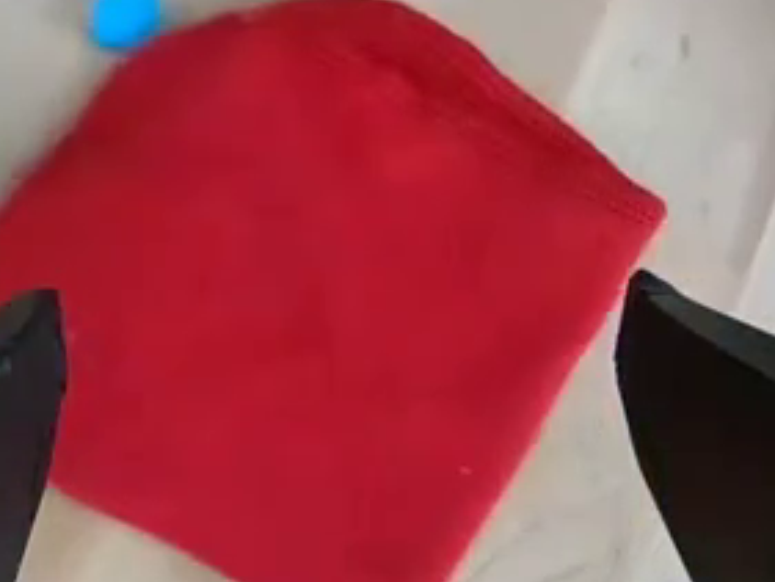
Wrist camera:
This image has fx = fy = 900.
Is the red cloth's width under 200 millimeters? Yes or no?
Yes
